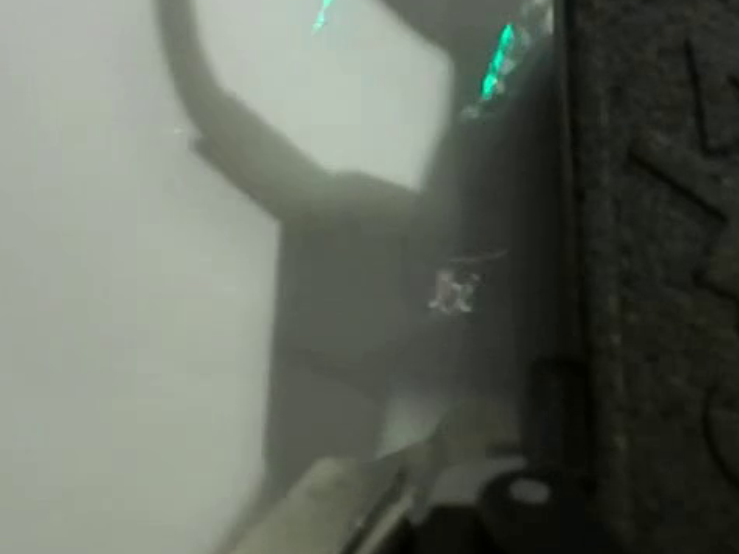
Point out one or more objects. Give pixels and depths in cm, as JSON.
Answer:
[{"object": "dark block-shaped eraser", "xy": [738, 220], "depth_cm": 15.2}]

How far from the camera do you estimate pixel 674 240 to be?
0.152 meters

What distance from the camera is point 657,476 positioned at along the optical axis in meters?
0.142

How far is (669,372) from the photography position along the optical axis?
5.75 inches

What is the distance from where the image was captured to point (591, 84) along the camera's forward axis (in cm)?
16.0

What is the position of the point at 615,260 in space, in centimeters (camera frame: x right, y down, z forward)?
(3.3, -0.2, 15.1)

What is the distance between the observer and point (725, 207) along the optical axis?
0.501 ft

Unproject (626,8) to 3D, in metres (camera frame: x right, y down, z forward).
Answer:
(0.038, -0.040, 0.166)

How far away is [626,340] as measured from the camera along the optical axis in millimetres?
148

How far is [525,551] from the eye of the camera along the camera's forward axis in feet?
0.356

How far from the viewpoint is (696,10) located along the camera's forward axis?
0.165 m
